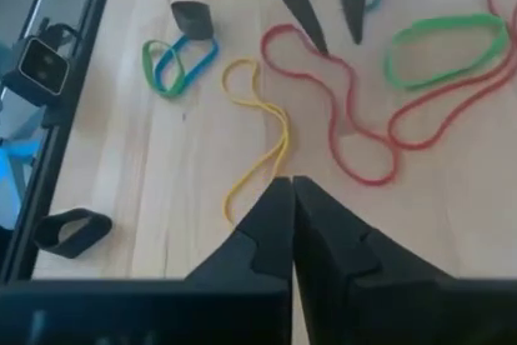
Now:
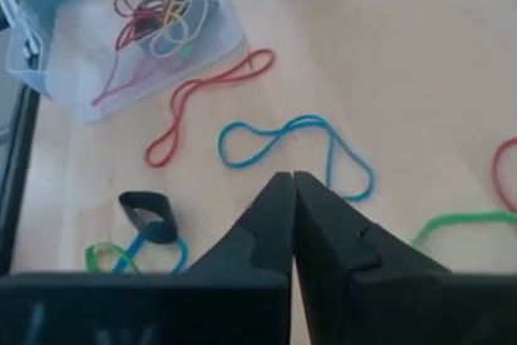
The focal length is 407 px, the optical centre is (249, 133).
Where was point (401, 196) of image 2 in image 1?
[400, 7]
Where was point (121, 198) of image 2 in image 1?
[173, 5]
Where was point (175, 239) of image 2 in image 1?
[210, 38]
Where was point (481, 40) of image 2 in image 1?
out of view
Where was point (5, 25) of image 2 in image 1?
out of view
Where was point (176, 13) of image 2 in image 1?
out of view
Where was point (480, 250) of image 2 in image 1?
[453, 45]
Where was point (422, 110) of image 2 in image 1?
out of view
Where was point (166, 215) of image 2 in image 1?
[205, 18]
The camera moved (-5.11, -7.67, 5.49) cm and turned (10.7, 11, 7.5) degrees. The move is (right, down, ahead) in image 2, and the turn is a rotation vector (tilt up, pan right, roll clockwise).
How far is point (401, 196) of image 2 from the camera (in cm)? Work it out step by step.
Same point in image 1: (400, 7)
Lens distortion: small
With the camera's turn undone = (400, 7) rotated by (-10.7, -11, -7.5) degrees = (301, 78)
Parallax in y = 78 − 196 = -118 px
Pixels from centre = 78 − 133 = -55 px
Depth = (focal length × move down − pixels from centre × move ahead) ÷ parallax = (407 × (-7.67) − (-55) × 5.49) ÷ (-118) = (-3121.69 − (-301.95)) ÷ (-118) = -2819.74 ÷ (-118) = 23.9 cm
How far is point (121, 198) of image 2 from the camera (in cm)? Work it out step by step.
Same point in image 1: (173, 5)
Lens distortion: small
With the camera's turn undone = (173, 5) rotated by (-10.7, -11, -7.5) degrees = (81, 96)
Parallax in y = 96 − 198 = -102 px
Pixels from centre = 96 − 133 = -37 px
Depth = (focal length × move down − pixels from centre × move ahead) ÷ parallax = (407 × (-7.67) − (-37) × 5.49) ÷ (-102) = (-3121.69 − (-203.13)) ÷ (-102) = -2918.56 ÷ (-102) = 28.6 cm
